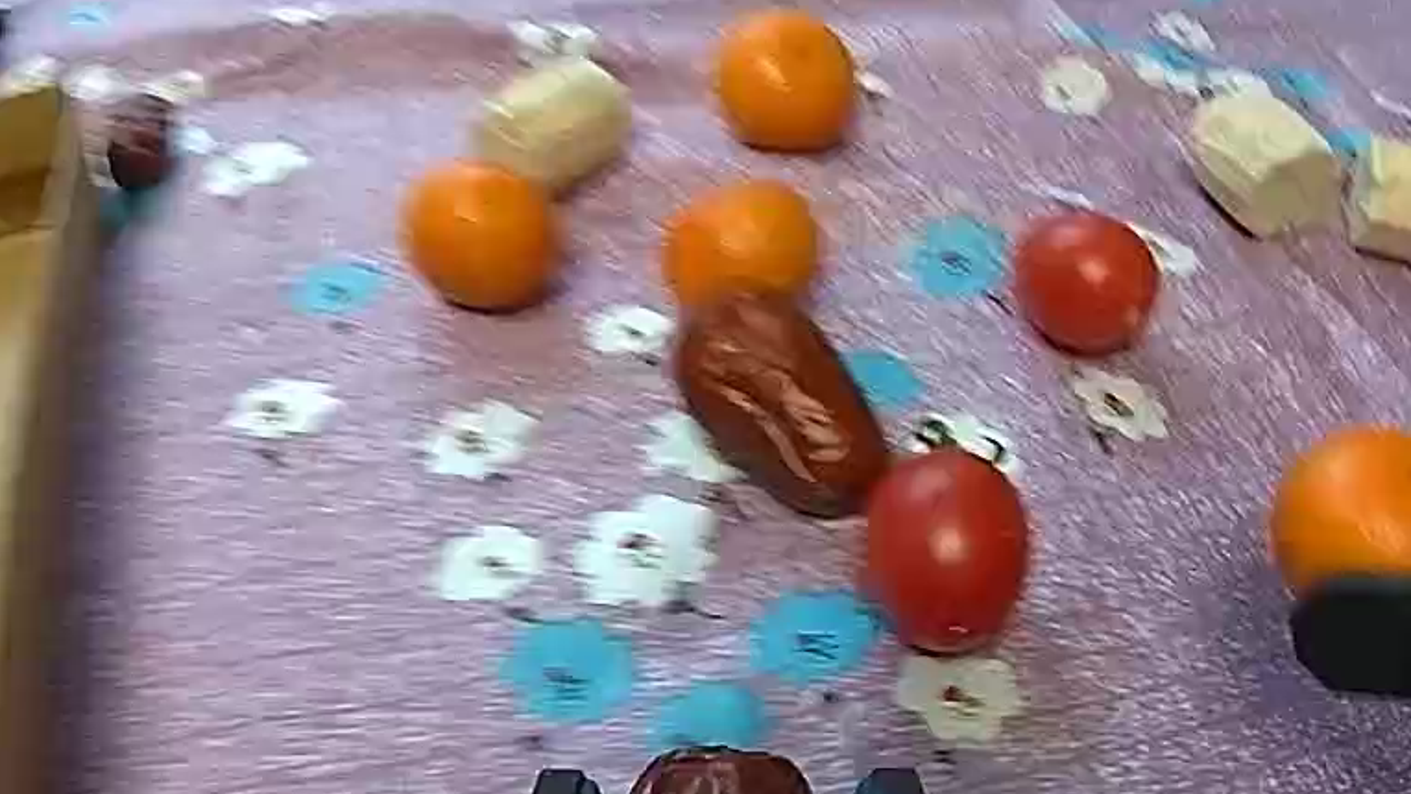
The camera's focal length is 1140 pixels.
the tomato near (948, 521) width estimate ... 0.026 meters
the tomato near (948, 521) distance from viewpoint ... 0.177 meters
